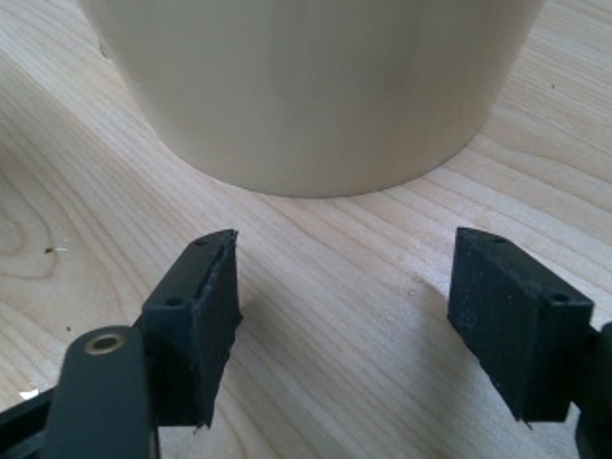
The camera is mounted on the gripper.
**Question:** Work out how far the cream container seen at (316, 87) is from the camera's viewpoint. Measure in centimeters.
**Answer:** Approx. 9.0 cm.

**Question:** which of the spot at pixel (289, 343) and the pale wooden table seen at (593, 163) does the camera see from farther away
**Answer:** The pale wooden table seen at (593, 163).

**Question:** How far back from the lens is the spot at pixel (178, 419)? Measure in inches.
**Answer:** Approx. 2.7 in.

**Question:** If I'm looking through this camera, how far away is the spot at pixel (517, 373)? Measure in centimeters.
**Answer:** Approx. 6.9 cm.

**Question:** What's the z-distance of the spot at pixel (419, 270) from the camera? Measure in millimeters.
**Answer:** Approx. 114 mm.

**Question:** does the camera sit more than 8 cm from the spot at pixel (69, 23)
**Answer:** Yes.

